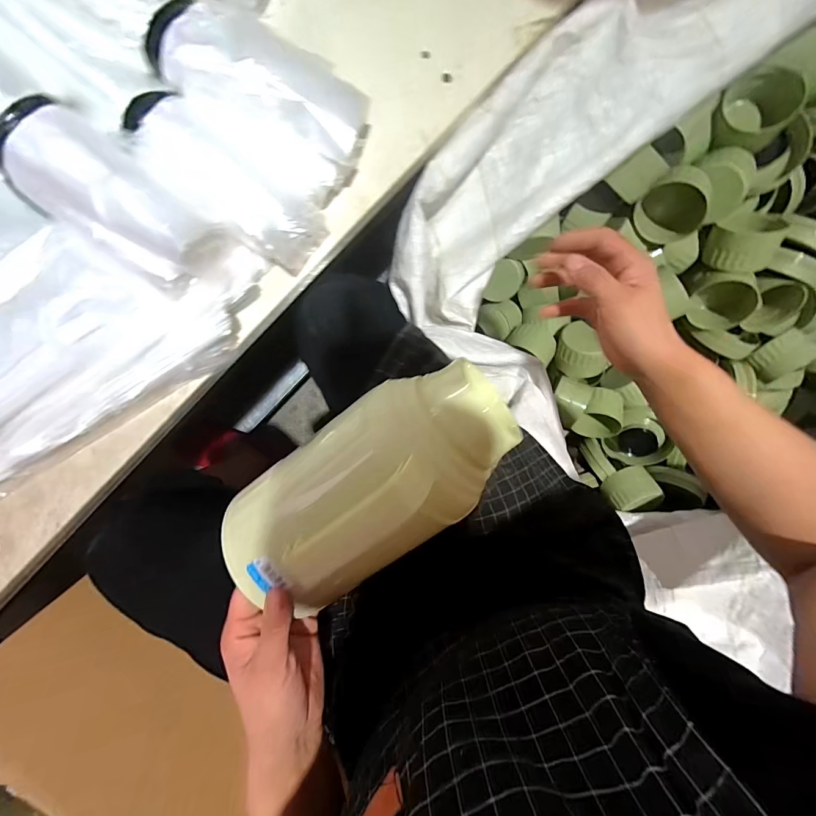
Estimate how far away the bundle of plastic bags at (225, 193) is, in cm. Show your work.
Opposite edges: (127, 105), (311, 254)
True size: about 21.5 cm
Size in the image = sqrt((311 - 127)^2 + (254 - 105)^2) = 237 px
Focal length: about 370 px
Depth = focal length * true size / size in the image = 370 * 21.5 / 237 = 33.6 cm
